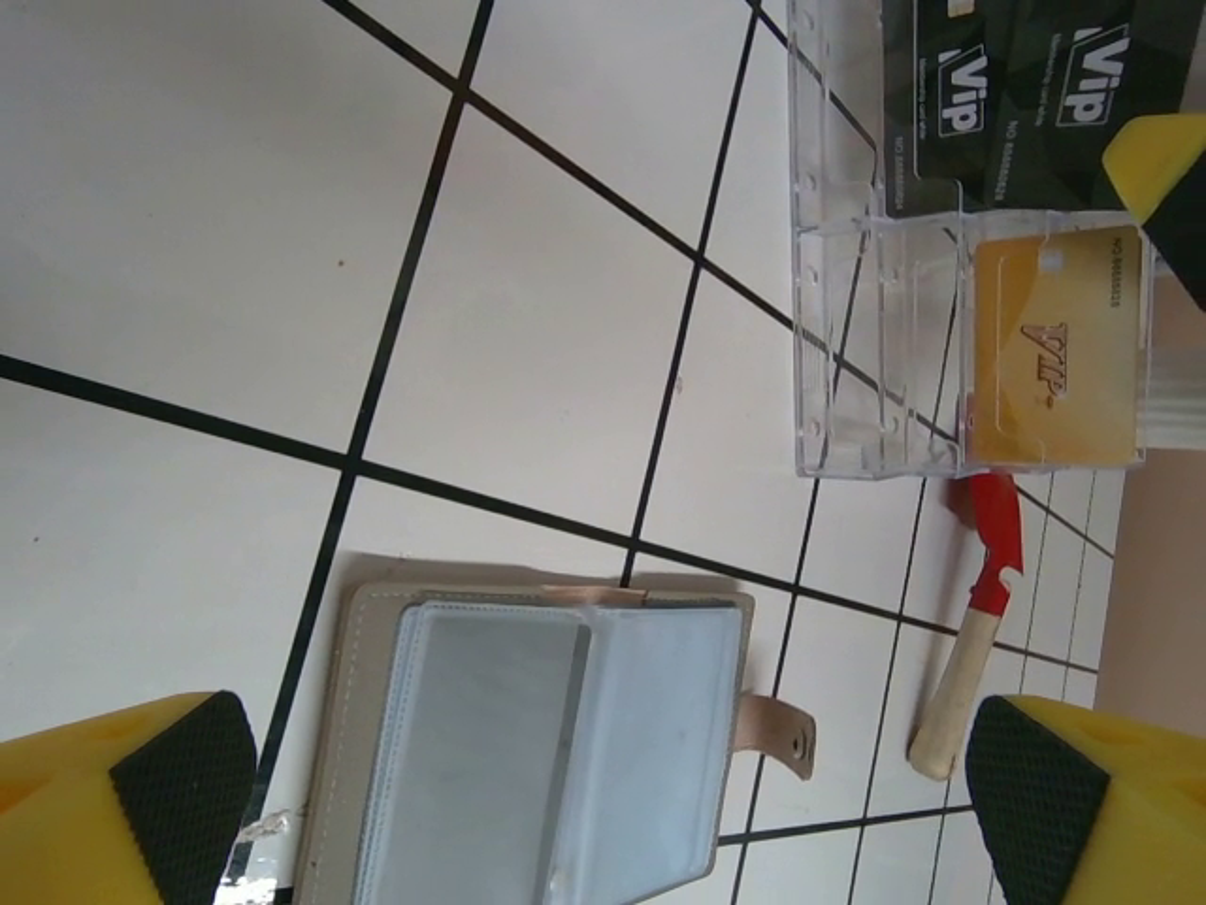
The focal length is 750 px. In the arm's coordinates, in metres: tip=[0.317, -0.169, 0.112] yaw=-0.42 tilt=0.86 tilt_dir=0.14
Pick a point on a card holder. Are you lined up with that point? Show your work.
Card holder: pixel (536, 745)
Where the gripper would land if lowered straight down: (288, 592)
Error right in the image: about 0.063 m
Error up in the image: about -0.051 m
Image right, in the arm's axes = (cos(yaw), sin(yaw)) = (cos(-0.42), sin(-0.42)) = (0.913, -0.408)
Image up, in the arm's axes = (-sin(yaw), cos(yaw)) = (0.408, 0.913)
Move = error right * image right + error up * image up = 0.063 * (0.913, -0.408) + (-0.051) * (0.408, 0.913) = (0.037, -0.072) m
Goal = tip + move = (0.317, -0.169) + (0.037, -0.072) = (0.354, -0.241) m
Length of the move = sqrt(0.037^2 + (-0.072)^2) = 0.081 m
Lined up (within 0.02 m)? 0.081 >= 0.02, so no
